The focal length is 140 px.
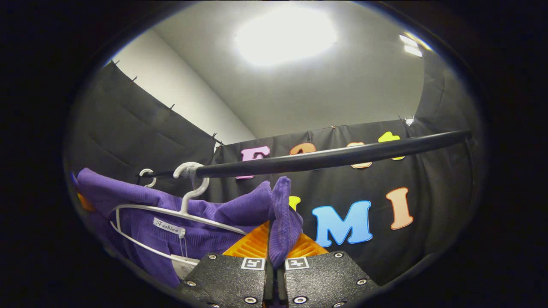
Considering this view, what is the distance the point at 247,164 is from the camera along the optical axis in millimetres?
147

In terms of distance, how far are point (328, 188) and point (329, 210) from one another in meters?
0.147

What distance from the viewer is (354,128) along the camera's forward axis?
94.2cm

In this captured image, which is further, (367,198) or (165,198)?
(367,198)

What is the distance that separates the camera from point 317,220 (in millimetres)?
666

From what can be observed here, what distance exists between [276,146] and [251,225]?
94.1 centimetres

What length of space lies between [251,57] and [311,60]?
87.6 centimetres

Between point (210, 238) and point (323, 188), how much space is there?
724 mm

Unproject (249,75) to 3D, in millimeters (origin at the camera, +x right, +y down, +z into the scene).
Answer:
(-407, -1518, 1867)

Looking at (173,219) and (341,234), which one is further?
(341,234)

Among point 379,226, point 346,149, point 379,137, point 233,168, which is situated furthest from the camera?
point 379,137

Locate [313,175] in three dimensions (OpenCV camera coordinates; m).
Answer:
(0.246, 0.134, 0.835)

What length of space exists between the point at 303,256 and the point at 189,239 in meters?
0.171

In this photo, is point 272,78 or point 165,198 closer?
point 165,198

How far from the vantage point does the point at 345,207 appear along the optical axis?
0.648 m

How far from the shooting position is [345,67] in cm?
146.2

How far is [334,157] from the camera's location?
0.112 m

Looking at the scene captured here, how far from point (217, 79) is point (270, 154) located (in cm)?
202.6

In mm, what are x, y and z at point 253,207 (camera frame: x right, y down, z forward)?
(-27, 72, 160)

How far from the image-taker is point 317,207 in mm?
718

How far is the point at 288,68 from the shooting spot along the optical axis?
1.678m

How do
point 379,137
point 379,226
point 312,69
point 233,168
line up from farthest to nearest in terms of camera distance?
1. point 312,69
2. point 379,137
3. point 379,226
4. point 233,168

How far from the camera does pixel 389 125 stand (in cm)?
81.9
